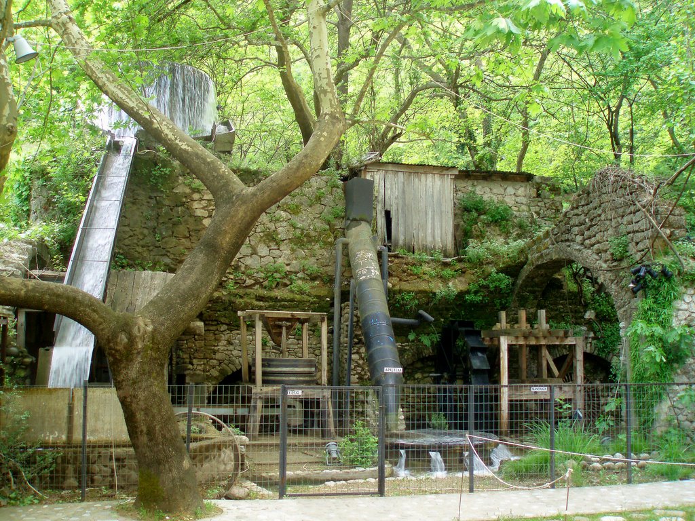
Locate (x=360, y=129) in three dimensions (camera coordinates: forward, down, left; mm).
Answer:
(17344, -3584, -361)

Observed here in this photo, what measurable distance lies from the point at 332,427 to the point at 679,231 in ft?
19.4

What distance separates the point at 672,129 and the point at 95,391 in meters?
11.7

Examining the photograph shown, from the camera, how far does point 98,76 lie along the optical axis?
7055mm

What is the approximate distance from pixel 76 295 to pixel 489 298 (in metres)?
9.43

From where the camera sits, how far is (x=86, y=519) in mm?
5688

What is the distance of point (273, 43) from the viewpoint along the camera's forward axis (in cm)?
995

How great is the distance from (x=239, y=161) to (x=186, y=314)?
9.73m

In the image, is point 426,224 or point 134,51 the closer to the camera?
point 134,51

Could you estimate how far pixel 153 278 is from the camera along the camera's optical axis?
33.0 feet

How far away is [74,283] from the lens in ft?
32.0

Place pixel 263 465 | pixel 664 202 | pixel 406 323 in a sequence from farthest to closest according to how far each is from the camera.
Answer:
pixel 406 323, pixel 664 202, pixel 263 465

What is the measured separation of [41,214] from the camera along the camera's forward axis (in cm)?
1260

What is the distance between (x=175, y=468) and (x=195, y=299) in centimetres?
158

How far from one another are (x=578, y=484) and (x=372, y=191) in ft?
24.3

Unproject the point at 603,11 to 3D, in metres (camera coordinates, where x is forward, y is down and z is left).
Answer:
(6.72, -2.63, -2.71)

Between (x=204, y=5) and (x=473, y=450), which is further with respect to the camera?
(x=204, y=5)

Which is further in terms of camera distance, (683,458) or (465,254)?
(465,254)

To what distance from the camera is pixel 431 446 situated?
28.6 ft

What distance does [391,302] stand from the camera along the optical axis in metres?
12.9

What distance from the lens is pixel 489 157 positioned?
17188 millimetres

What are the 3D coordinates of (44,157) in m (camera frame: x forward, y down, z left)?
(9.51, -1.54, 4.53)

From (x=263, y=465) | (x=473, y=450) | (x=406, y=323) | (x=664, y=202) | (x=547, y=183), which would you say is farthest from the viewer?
(x=547, y=183)
